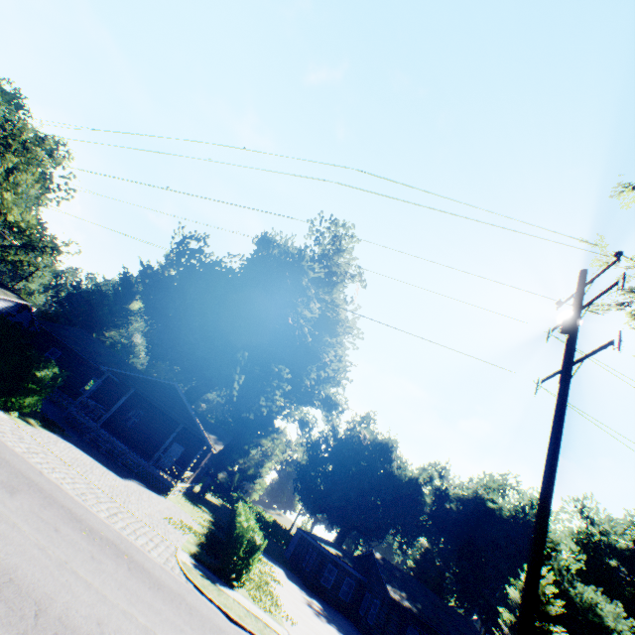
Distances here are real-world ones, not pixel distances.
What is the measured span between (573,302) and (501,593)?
131 feet

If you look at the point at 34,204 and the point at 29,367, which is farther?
the point at 34,204

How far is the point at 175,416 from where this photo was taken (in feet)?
84.1

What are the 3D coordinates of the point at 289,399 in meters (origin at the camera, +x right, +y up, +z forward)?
(-3.83, -11.09, 43.00)

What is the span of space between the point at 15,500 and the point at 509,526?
44780 mm

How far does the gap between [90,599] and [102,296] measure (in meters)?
48.7

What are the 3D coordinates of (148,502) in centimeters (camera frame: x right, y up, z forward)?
(-992, -1085, 1861)

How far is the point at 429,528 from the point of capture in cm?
3950

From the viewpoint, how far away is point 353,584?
2986 cm

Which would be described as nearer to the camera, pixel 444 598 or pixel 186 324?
pixel 186 324

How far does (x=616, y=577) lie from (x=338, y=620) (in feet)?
169

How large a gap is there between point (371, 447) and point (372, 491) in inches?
255

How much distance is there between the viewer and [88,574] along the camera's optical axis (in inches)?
312

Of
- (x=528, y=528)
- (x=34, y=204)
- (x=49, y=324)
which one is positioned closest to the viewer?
(x=49, y=324)

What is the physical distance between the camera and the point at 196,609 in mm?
10125

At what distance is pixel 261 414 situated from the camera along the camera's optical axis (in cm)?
3950

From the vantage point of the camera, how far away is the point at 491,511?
38.8 m

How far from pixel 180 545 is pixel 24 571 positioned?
10437 millimetres

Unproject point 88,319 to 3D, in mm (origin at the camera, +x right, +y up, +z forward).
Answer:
(-31739, -344, 44062)

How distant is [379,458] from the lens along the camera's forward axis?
51312mm

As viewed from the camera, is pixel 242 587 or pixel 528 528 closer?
pixel 242 587

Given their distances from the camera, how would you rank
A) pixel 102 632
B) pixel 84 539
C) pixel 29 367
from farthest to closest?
pixel 29 367 → pixel 84 539 → pixel 102 632

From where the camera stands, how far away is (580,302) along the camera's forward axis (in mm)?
7582
